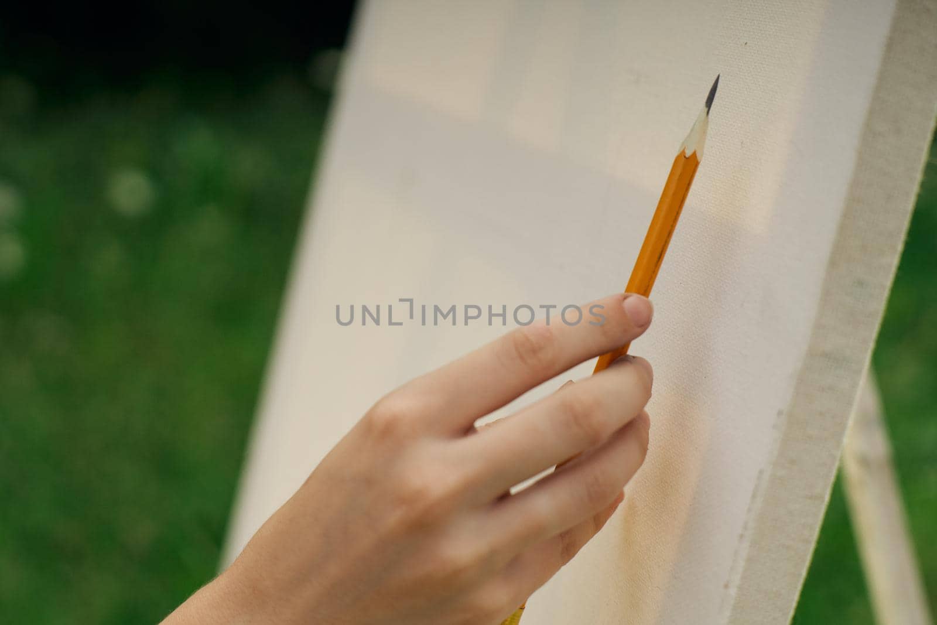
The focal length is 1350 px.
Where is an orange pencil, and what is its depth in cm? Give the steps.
Location: (665, 217)
Endpoints: (598, 371), (716, 76)
Size in pixels = sqrt((716 - 598)^2 + (371 - 76)^2) = 318 px
Physical size: about 9.5 cm
Distance from the camera = focal length * physical size / size in pixels = 1350 * 9.5 / 318 = 40.3 cm
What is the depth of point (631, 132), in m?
0.493
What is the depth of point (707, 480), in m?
0.411
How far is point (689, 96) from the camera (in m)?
0.455
